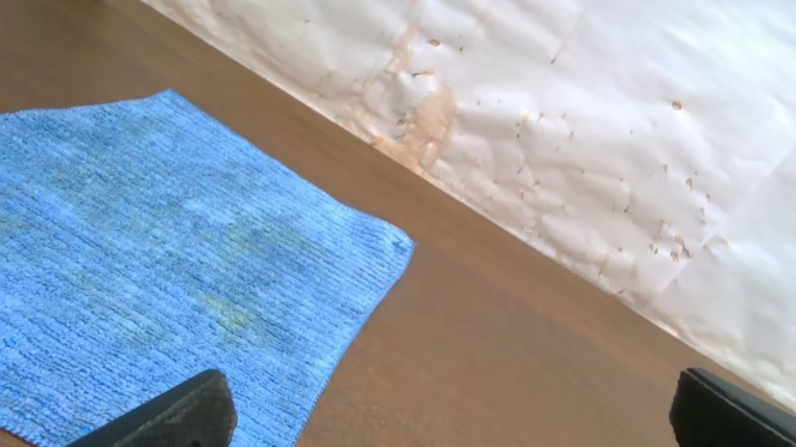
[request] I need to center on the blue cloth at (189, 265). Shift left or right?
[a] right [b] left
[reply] [b] left
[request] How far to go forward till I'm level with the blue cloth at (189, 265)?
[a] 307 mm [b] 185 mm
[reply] [b] 185 mm
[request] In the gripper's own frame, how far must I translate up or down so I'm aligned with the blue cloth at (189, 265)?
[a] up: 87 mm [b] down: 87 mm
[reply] [b] down: 87 mm
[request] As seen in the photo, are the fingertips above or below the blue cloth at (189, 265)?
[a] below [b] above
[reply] [a] below
